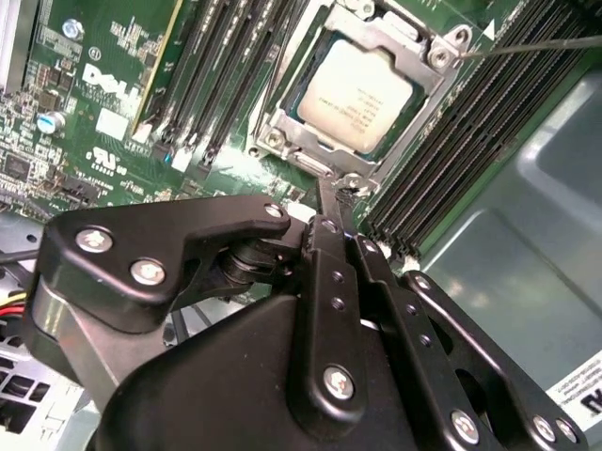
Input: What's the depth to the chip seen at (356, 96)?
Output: 16.9 cm
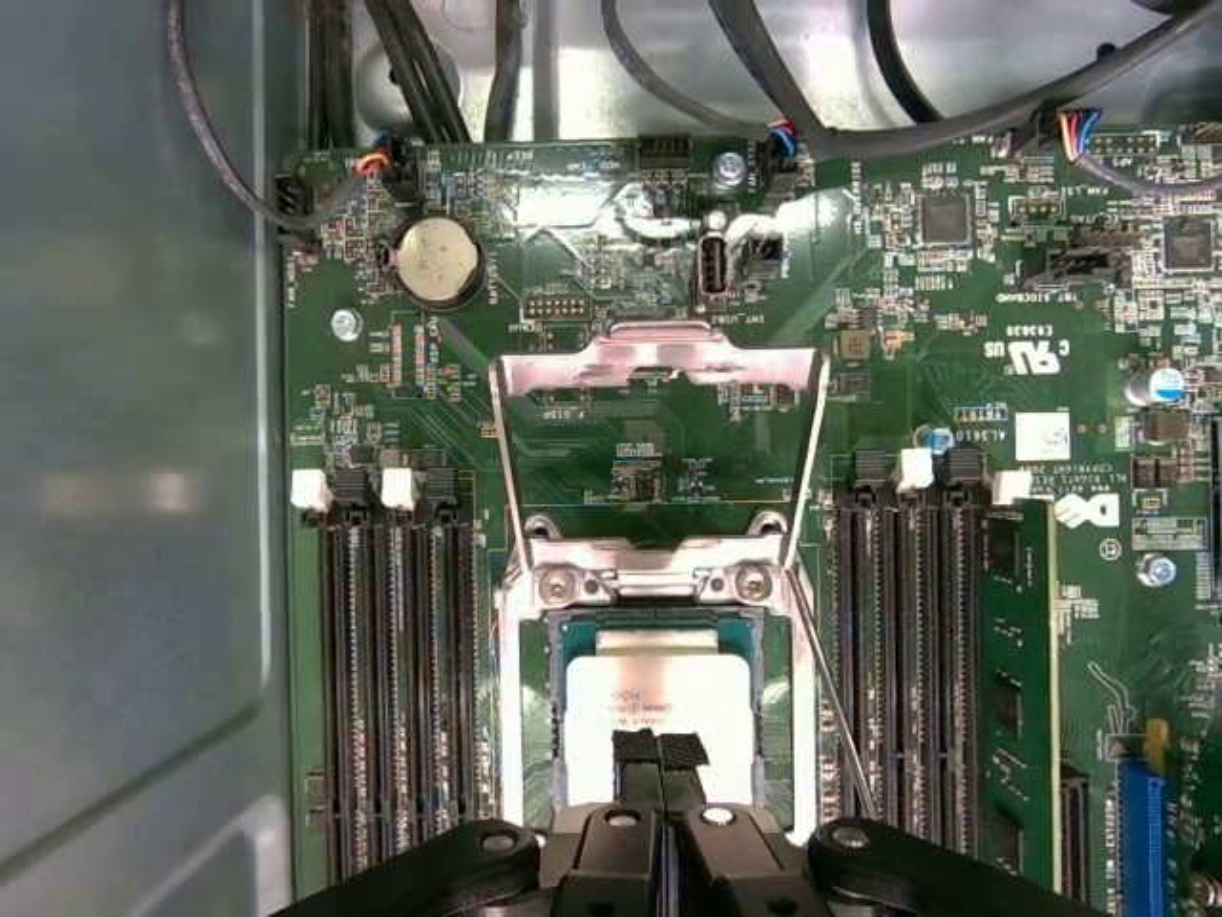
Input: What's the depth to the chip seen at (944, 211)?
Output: 18.1 cm
